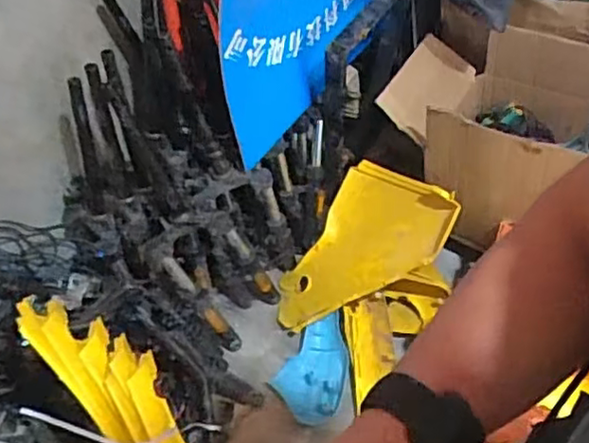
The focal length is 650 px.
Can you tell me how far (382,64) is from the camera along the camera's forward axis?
1.57m

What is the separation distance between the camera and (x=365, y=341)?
1.42m

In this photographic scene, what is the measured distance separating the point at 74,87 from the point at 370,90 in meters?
0.77

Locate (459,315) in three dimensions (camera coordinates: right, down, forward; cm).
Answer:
(9.3, 5.3, 36.3)

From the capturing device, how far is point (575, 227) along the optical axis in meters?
0.35

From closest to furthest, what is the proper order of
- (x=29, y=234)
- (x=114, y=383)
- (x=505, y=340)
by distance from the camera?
(x=505, y=340) → (x=114, y=383) → (x=29, y=234)

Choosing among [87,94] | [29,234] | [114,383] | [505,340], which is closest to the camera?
[505,340]

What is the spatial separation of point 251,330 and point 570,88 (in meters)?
0.90

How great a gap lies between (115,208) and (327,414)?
0.59 meters

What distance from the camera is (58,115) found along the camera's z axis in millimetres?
1277

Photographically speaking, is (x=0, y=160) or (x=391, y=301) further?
(x=391, y=301)

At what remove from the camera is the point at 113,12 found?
1.22 metres

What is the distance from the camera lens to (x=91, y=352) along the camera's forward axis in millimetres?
991

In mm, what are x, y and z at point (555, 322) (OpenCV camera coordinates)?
(144, 56, 351)

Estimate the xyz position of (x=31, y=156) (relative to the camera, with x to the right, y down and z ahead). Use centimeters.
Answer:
(-48.8, -12.7, 128.3)

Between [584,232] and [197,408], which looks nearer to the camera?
[584,232]

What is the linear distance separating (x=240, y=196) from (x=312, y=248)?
217 mm

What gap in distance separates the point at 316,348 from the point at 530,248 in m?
1.14

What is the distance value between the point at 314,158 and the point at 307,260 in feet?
0.76

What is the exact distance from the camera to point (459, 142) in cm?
120.3

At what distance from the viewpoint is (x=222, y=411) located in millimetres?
1404

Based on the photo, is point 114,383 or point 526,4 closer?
point 114,383

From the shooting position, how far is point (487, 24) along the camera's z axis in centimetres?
128.9
